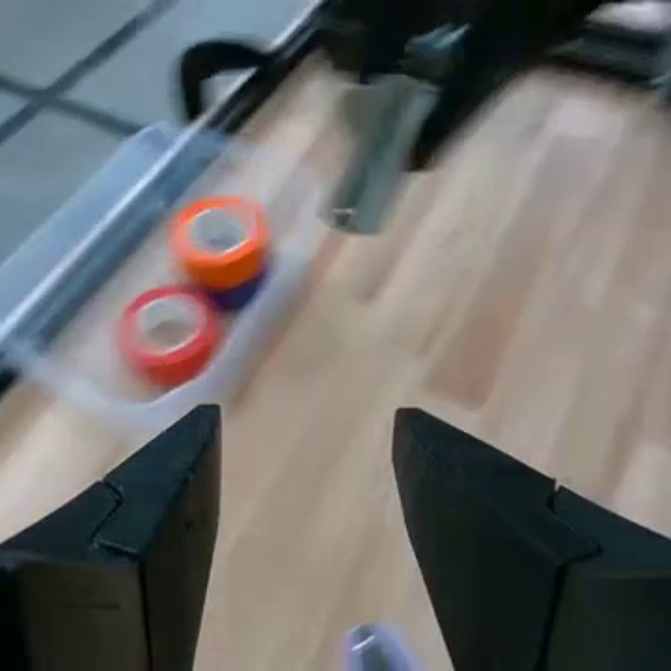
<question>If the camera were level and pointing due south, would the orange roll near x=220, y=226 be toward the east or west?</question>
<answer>east</answer>
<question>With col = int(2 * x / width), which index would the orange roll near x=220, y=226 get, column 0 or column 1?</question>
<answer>column 0</answer>
